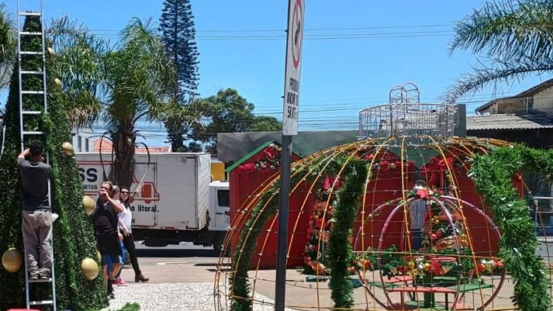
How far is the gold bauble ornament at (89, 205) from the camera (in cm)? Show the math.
Endpoints: (84, 195), (91, 214)
Real size ≈ 22.5 cm
Size in the image = √((91 − 84)² + (214 − 195)²) = 20 px
Focal length ≈ 660 px
Distance = focal length × real size ÷ size in the image = 660 × 22.5 ÷ 20 = 742.5 cm
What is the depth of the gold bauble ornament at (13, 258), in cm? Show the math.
Endpoints: (11, 247), (11, 272)
Real size ≈ 25.0 cm
Size in the image = 272 − 247 = 25 px
Distance = focal length × real size ÷ size in the image = 660 × 25.0 ÷ 25 = 660.0 cm
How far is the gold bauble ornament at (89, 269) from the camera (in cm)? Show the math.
Endpoints: (89, 257), (89, 280)
Real size ≈ 24.4 cm
Size in the image = 280 − 257 = 23 px
Distance = focal length × real size ÷ size in the image = 660 × 24.4 ÷ 23 = 700.2 cm
